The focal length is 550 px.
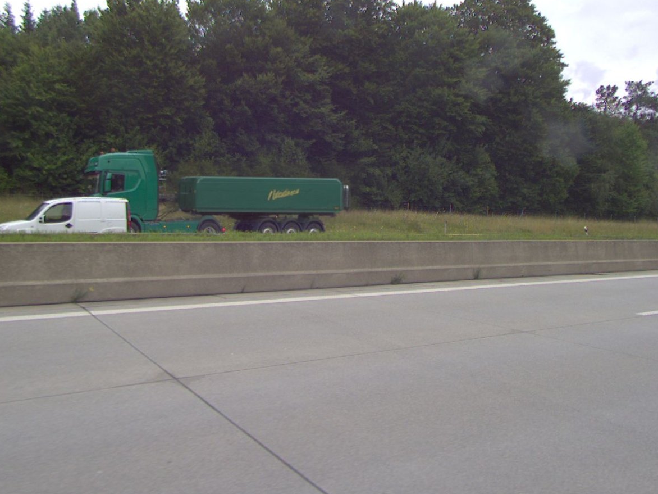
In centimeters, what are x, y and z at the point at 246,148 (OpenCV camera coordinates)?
(-753, -855, 4915)

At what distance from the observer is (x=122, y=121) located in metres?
43.4

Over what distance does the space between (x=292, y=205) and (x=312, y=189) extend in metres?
1.45

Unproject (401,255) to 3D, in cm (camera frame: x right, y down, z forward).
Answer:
(170, 20, 1357)

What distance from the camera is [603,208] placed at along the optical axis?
256 ft

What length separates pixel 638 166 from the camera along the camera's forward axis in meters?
82.8

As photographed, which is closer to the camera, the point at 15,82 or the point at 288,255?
the point at 288,255

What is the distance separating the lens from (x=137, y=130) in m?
44.0

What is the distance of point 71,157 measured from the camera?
41.3 meters

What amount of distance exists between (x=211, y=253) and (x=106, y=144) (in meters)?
36.7

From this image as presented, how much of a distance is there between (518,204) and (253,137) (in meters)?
34.4

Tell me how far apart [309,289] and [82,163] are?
36740mm

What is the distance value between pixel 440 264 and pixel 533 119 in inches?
2174

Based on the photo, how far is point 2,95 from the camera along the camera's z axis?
129ft

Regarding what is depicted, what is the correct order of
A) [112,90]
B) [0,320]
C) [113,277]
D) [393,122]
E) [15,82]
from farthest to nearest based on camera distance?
[393,122], [112,90], [15,82], [113,277], [0,320]

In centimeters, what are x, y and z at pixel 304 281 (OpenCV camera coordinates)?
(-55, 71, 1185)

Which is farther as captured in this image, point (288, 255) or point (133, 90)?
point (133, 90)

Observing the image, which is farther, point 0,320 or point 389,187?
point 389,187

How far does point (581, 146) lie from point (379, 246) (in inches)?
2664

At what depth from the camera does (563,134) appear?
67.8 metres

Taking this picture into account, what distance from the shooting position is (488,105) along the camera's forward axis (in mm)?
65400

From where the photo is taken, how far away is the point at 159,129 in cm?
4479

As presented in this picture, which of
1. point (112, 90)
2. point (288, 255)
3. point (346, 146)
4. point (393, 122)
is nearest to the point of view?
point (288, 255)
